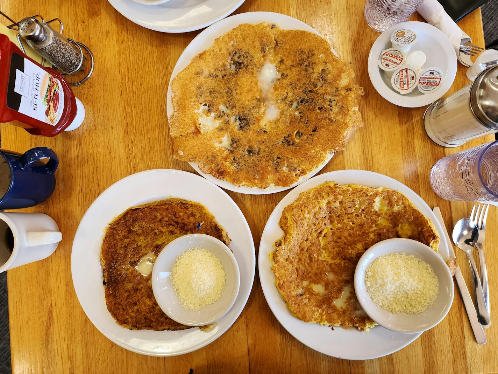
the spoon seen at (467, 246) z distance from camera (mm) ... 541
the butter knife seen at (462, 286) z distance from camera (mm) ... 534
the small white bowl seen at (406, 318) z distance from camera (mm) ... 496
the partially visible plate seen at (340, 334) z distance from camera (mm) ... 524
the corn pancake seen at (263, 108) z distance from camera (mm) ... 553
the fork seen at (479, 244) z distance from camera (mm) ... 544
